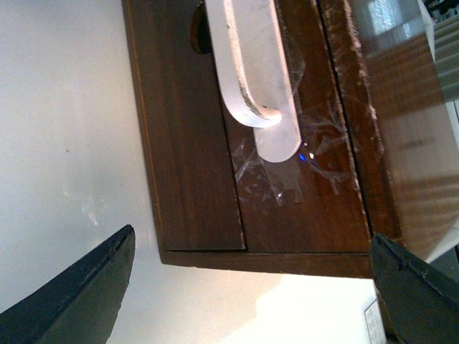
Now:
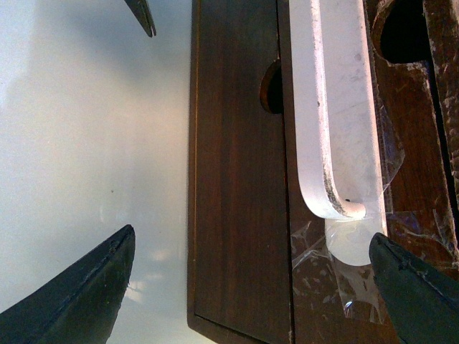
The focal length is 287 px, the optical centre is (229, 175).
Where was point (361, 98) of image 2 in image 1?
[268, 23]
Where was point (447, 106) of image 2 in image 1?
[327, 16]
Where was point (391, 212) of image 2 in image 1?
[300, 112]
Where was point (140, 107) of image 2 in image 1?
[81, 68]
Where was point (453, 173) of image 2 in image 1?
[336, 69]
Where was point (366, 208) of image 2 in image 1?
[281, 113]
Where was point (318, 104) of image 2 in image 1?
[228, 27]
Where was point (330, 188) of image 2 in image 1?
[246, 95]
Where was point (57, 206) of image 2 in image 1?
[14, 168]
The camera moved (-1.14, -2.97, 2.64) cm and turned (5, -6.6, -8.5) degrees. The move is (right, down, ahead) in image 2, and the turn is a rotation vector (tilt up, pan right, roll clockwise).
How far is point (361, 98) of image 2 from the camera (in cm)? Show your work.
Same point in image 1: (268, 23)
Lens distortion: small
Corrected for the turn = (268, 23) rotated by (-5, 6.6, 8.5) degrees = (320, 60)
Shift in x = 320 - 361 = -41 px
Pixels from centre = 320 - 229 = 91 px
Depth = (focal length * move right - pixels from centre * move ahead) / shift = (287 * (-1.14) - 91 * 2.64) / (-41) = (-327.18 - 240.24) / (-41) = -567.42 / (-41) = 13.8 cm
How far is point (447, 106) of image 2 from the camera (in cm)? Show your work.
Same point in image 1: (327, 16)
Lens distortion: small
Corrected for the turn = (327, 16) rotated by (-5, 6.6, 8.5) degrees = (382, 59)
Shift in x = 382 - 447 = -65 px
Pixels from centre = 382 - 229 = 153 px
Depth = (focal length * move right - pixels from centre * move ahead) / shift = (287 * (-1.14) - 153 * 2.64) / (-65) = (-327.18 - 403.92) / (-65) = -731.1 / (-65) = 11.2 cm
